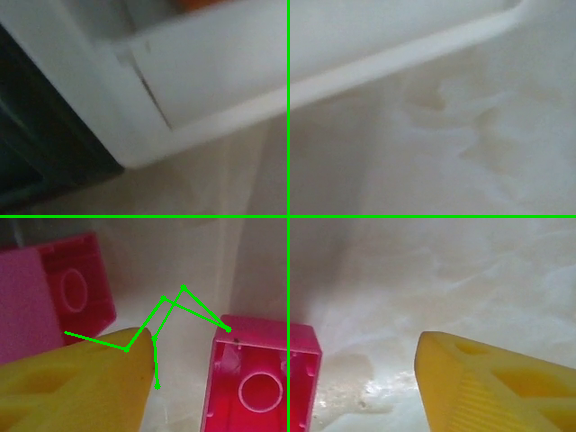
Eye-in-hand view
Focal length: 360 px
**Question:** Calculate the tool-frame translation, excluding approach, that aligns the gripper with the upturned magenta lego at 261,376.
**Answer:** left: 0.007 m, down: 0.021 m

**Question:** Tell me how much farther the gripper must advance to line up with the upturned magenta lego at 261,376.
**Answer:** 0.008 m

